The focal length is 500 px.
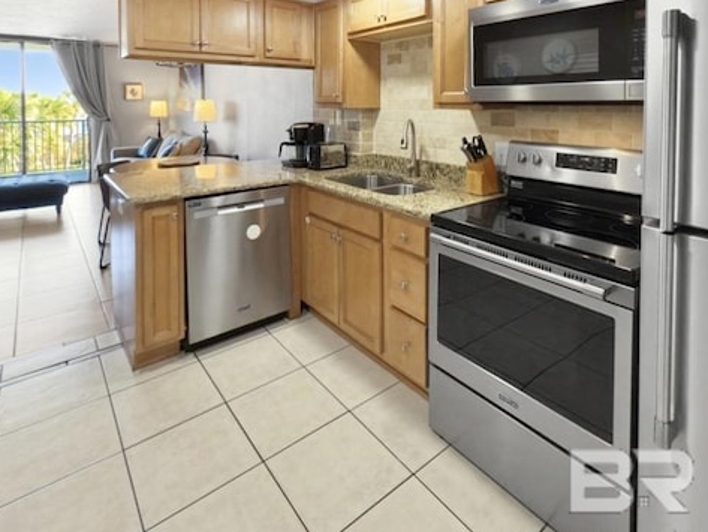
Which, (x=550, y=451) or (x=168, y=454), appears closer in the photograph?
(x=550, y=451)

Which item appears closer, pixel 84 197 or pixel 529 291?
pixel 529 291

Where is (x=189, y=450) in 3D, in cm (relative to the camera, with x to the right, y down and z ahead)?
(-68, 77, 211)

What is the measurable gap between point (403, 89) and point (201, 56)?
1301 millimetres

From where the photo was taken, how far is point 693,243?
1.02 meters

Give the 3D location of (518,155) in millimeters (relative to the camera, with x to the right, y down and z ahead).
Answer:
(769, -515, 2320)

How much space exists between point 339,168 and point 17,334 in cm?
231

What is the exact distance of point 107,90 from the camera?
30.4 feet

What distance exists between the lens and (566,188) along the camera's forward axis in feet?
6.99

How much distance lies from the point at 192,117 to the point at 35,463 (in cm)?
783

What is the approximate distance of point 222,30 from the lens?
3298 mm

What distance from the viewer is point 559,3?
1.89m

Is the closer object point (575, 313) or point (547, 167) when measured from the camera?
point (575, 313)

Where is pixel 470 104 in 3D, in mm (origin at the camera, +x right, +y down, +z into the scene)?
(559, -768, 2389)

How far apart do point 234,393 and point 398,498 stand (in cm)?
107

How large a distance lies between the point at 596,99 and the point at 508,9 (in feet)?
1.87

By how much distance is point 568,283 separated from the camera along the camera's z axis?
1.48 m

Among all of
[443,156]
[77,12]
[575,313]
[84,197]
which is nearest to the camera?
[575,313]

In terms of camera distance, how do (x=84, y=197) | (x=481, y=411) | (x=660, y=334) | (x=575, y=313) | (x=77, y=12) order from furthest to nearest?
1. (x=84, y=197)
2. (x=77, y=12)
3. (x=481, y=411)
4. (x=575, y=313)
5. (x=660, y=334)

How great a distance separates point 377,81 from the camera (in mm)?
3400

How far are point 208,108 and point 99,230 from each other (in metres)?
2.74

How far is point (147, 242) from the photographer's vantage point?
8.76 ft

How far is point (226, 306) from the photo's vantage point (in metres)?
3.03
